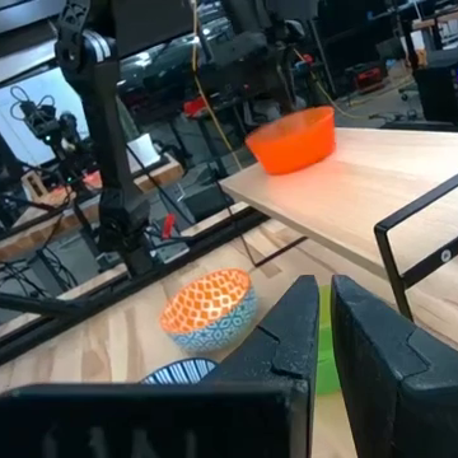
Give the lateral move that would center the gripper on the orange-patterned bowl at pixel column 190, row 313. [mm]
Answer:
left by 139 mm
Am I supposed to move up or down in my camera frame to point at the orange-patterned bowl at pixel column 190, row 313?
Answer:
down
What is the forward (approach-axis) distance from the jaw tips to the orange-patterned bowl at pixel column 190, row 313? [mm]
Answer:
358 mm
